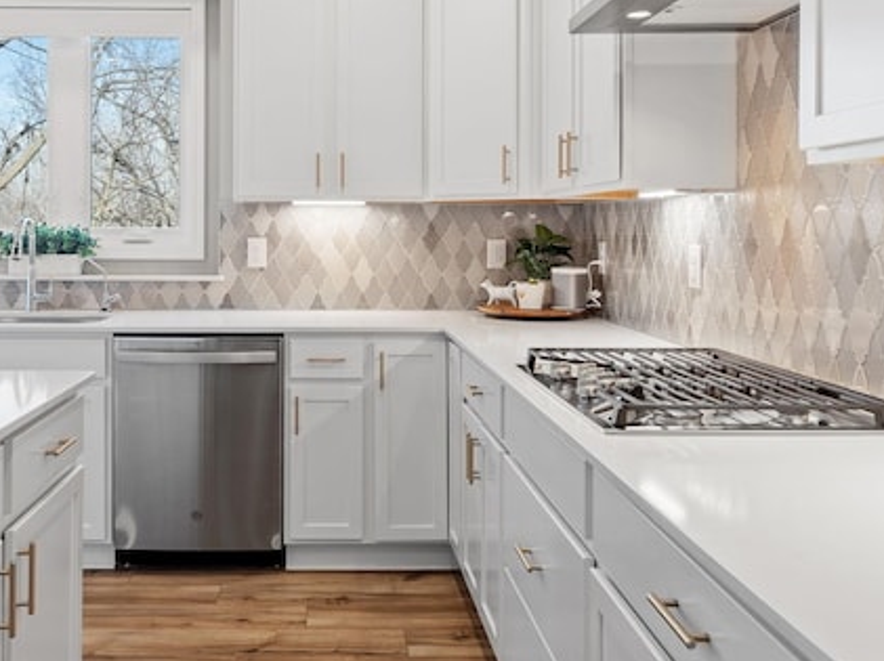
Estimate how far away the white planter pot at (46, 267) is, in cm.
394.3
